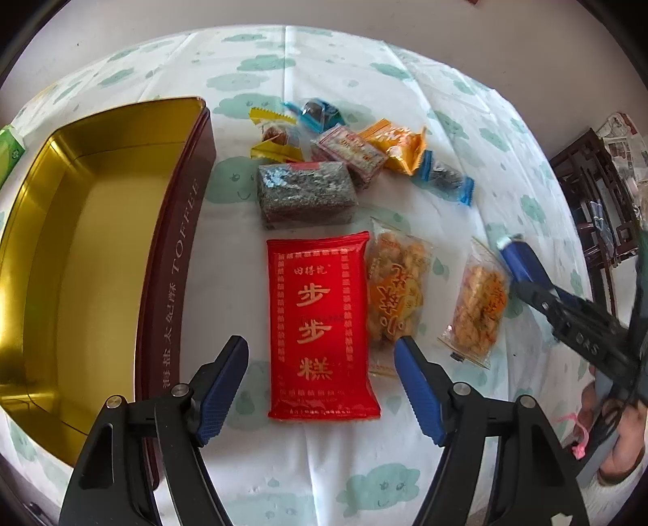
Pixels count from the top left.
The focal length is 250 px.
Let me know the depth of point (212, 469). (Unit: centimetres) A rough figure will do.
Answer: 11 cm.
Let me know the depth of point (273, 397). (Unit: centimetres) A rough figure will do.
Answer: 12 cm.
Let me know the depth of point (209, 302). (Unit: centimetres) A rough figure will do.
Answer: 14 cm.
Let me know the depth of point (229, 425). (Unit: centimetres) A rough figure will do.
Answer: 12 cm.
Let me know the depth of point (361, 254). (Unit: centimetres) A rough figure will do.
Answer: 13 cm.
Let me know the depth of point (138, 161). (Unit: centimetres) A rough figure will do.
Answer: 15 cm.
